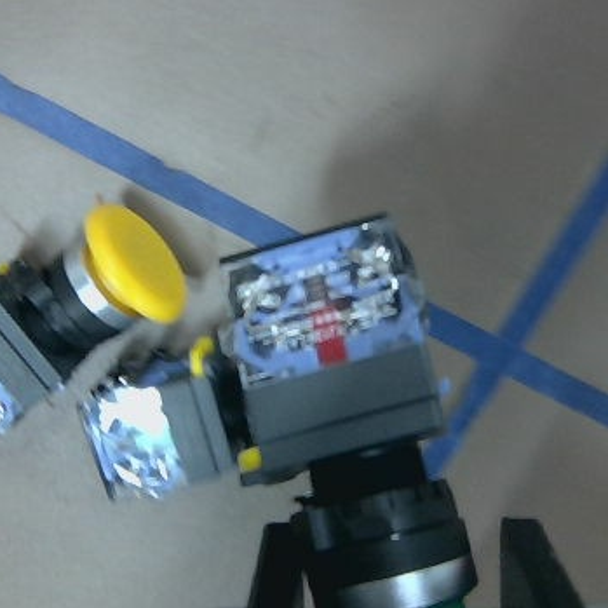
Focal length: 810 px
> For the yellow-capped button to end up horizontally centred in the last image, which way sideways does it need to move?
right
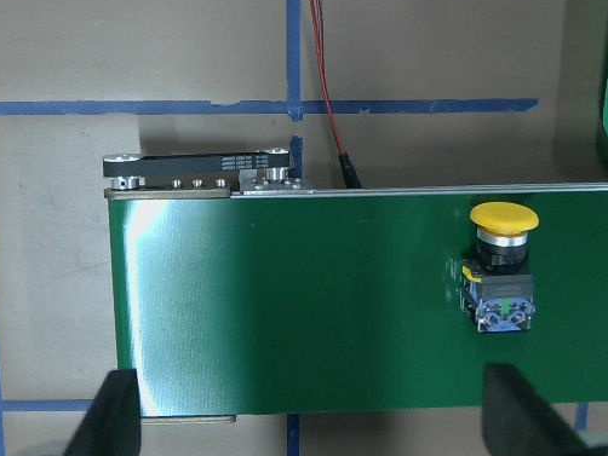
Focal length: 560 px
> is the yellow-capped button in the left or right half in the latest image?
right
